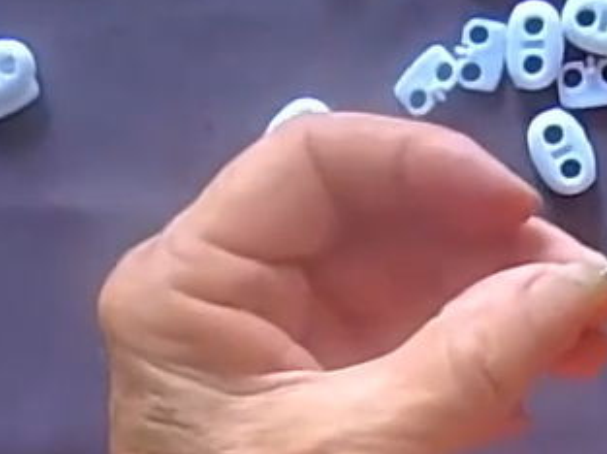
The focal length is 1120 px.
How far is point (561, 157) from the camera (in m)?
0.30
